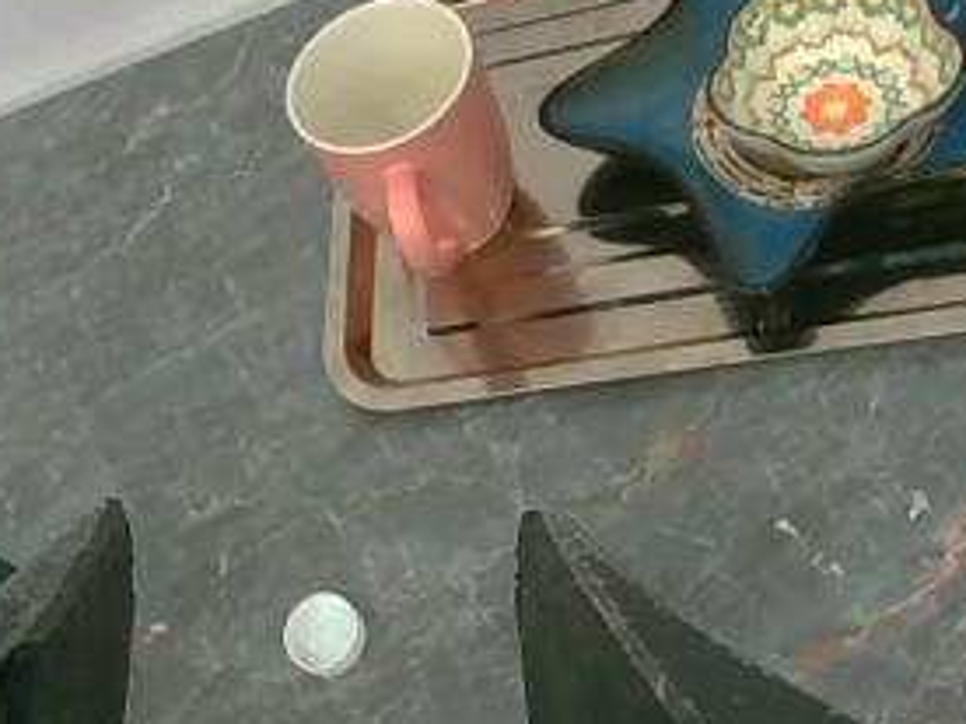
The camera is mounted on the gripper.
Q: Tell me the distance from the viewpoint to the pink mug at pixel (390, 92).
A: It's about 60.1 cm away.
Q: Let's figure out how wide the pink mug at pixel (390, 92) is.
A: I'd say 7.6 cm.
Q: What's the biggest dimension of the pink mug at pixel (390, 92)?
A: Maybe 11.6 cm.
